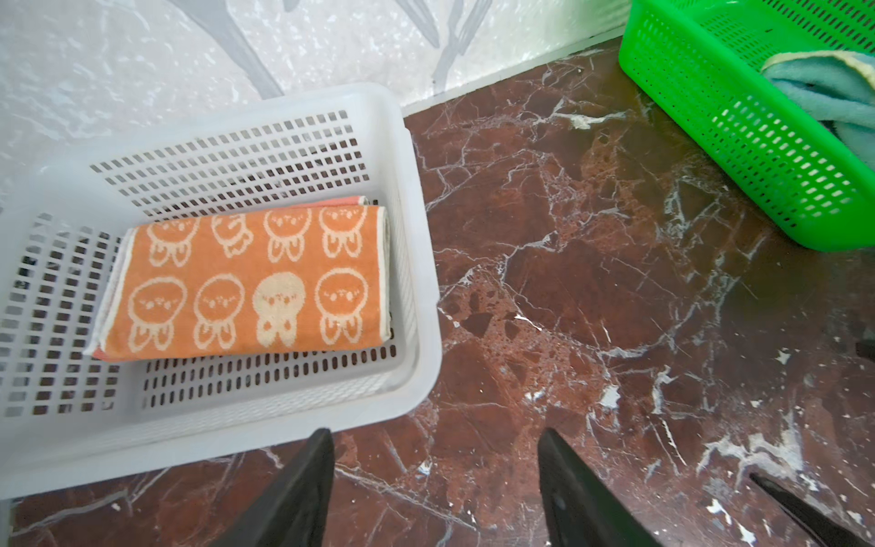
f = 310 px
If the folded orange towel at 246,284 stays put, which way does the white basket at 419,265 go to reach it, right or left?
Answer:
left
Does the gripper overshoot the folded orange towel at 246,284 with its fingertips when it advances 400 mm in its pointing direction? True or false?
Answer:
true
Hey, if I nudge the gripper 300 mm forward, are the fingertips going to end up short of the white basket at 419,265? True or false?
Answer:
false
